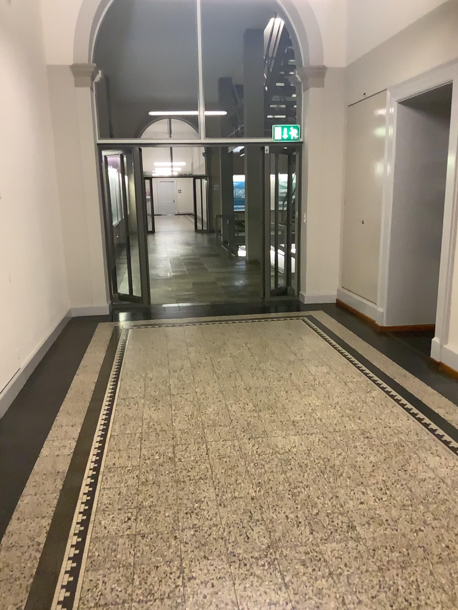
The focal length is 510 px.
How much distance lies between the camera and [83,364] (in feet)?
14.9

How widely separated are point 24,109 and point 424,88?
355cm

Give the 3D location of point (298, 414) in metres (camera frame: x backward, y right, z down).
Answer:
(-3.51, 0.49, 0.81)

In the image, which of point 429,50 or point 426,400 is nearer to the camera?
point 426,400

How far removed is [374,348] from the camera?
4.96 meters

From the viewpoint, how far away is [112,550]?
2209 mm

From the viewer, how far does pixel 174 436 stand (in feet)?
10.6

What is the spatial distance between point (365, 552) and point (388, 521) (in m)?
0.26

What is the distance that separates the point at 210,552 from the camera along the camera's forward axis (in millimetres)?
2189

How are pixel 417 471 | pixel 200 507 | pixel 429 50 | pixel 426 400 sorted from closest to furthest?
pixel 200 507 < pixel 417 471 < pixel 426 400 < pixel 429 50

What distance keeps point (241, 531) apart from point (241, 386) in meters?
1.76

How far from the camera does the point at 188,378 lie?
4191 mm

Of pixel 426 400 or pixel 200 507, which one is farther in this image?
pixel 426 400

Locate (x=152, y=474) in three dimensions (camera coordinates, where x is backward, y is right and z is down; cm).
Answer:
(-279, -41, 97)

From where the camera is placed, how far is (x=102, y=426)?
337 centimetres

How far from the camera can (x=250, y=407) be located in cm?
363

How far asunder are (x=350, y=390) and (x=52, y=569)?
98.1 inches

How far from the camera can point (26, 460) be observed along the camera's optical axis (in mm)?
2959

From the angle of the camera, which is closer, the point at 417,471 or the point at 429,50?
the point at 417,471

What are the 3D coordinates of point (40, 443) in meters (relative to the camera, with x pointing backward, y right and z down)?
(-3.15, -1.17, 0.90)

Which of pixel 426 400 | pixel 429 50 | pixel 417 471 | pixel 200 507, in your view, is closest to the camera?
pixel 200 507

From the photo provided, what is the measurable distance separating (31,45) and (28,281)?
2271 millimetres

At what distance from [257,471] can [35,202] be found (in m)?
3.32
